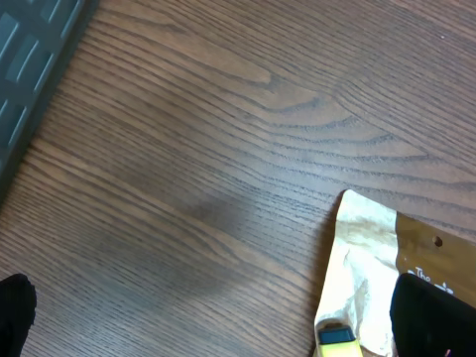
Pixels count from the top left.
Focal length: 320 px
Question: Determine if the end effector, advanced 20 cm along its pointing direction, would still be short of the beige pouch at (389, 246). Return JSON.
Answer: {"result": false}

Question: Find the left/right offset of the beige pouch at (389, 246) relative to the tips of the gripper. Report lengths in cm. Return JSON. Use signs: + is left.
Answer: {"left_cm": -12.9}

